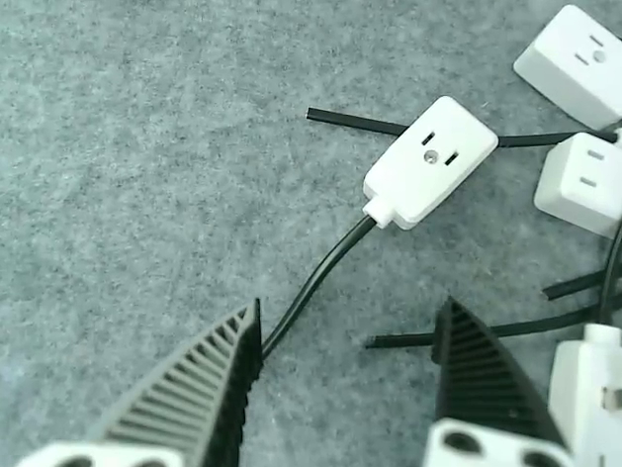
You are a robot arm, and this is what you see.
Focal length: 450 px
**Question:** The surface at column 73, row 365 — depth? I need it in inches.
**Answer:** 6.3 in

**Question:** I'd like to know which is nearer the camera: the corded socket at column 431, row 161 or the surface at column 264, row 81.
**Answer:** the corded socket at column 431, row 161

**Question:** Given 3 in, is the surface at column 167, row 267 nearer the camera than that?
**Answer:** no

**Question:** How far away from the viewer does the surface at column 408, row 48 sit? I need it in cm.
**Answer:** 18.5 cm

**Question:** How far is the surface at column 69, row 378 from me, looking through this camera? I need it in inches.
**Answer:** 6.3 in

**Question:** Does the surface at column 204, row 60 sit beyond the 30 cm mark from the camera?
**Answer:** no

